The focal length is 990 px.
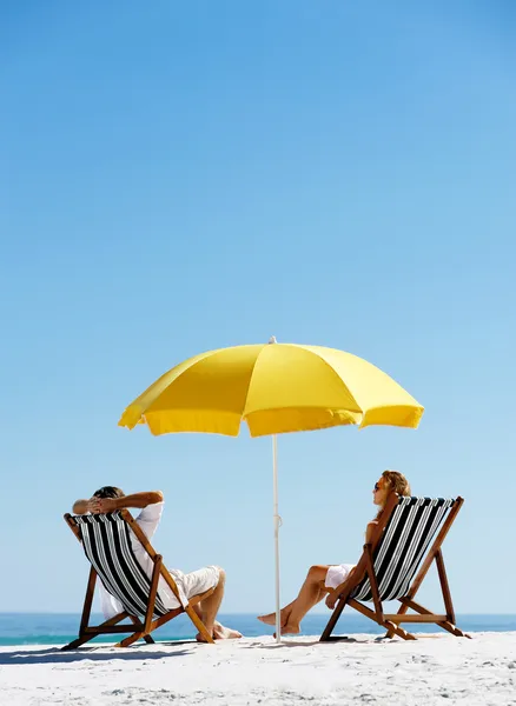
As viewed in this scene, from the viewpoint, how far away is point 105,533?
6.45m

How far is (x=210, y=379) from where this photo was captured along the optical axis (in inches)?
255

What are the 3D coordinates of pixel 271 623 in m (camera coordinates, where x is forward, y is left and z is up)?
(7.38, -0.10, -2.02)

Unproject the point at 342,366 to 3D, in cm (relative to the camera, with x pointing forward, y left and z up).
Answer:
(660, -56, -9)

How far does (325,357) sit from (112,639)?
18736 millimetres

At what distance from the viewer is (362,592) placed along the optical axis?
22.2 feet

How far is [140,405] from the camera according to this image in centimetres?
659

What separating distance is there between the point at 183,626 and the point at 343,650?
35647 mm

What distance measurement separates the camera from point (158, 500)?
6.53m

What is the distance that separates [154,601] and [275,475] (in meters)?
1.21

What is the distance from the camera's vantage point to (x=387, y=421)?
7.04m

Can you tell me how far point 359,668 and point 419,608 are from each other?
2173 millimetres

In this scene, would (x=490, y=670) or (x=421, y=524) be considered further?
(x=421, y=524)

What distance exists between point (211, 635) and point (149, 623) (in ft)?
2.41

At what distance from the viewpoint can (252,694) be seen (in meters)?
4.42

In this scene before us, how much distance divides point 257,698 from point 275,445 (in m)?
2.91

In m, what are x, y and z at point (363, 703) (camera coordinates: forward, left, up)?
(4.15, -0.44, -1.48)

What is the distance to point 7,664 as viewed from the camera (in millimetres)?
5930

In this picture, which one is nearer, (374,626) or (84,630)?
(84,630)

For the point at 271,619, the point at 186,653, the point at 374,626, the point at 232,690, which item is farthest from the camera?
the point at 374,626

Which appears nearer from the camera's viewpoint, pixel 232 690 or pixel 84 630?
pixel 232 690

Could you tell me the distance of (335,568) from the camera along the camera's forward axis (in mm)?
7086

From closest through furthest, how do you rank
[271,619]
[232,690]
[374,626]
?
[232,690]
[271,619]
[374,626]
